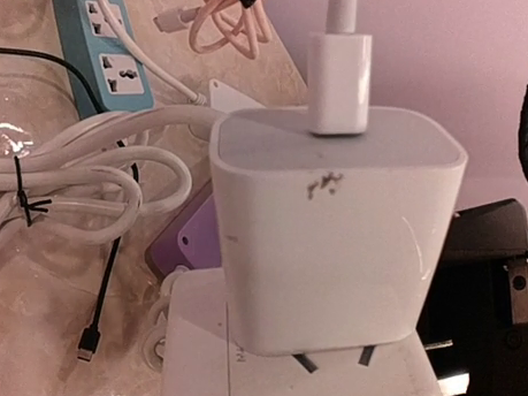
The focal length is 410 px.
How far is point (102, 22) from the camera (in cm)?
25.3
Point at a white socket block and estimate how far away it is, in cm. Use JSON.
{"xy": [335, 221], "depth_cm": 6.1}
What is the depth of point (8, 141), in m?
0.206
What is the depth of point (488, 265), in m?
0.145
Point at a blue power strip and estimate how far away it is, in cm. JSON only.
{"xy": [92, 47], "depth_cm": 24.1}
